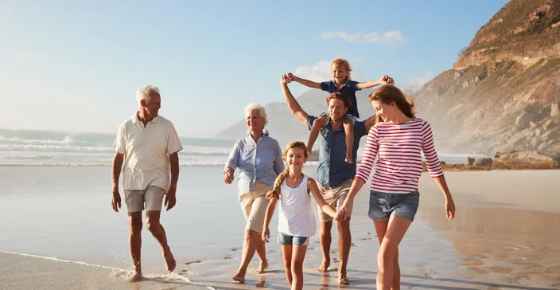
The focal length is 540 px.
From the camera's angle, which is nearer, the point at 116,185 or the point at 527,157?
the point at 116,185

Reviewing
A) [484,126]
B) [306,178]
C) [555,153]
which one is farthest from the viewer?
[484,126]

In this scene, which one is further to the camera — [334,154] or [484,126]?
[484,126]

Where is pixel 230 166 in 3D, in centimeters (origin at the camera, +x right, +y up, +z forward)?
(-54, -23, 595)

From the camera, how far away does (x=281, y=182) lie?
16.0 feet

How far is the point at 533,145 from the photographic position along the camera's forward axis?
46000 millimetres

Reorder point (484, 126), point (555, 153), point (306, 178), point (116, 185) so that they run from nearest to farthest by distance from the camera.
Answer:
point (306, 178)
point (116, 185)
point (555, 153)
point (484, 126)

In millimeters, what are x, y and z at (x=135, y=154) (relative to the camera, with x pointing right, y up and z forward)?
(-1468, -93, 5531)

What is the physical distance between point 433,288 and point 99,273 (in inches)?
133

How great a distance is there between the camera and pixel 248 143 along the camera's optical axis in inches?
240

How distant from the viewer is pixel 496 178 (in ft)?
62.1

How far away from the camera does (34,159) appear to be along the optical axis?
1042 inches

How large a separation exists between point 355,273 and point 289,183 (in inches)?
67.0

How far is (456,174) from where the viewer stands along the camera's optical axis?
2131cm

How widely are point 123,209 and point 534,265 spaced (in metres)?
7.37

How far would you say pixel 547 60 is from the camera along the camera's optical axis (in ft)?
216

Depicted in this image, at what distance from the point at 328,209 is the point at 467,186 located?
1274 centimetres

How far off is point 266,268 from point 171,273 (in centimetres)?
109

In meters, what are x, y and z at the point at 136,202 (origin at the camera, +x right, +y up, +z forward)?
(-1.46, -0.59, 5.54)

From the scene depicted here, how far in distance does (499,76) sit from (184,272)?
7447 centimetres

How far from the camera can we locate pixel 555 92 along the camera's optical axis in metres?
54.1

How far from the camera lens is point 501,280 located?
5.63m

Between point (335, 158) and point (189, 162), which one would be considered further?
point (189, 162)
